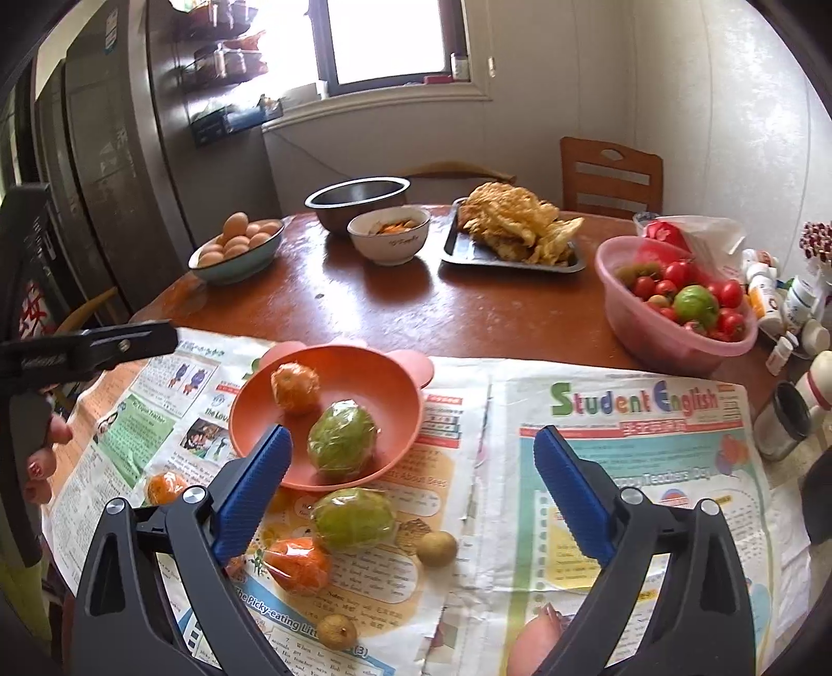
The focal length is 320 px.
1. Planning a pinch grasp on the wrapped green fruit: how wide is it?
approximately 0.044 m
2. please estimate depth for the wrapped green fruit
approximately 0.192 m
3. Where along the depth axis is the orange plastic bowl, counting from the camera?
approximately 0.241 m
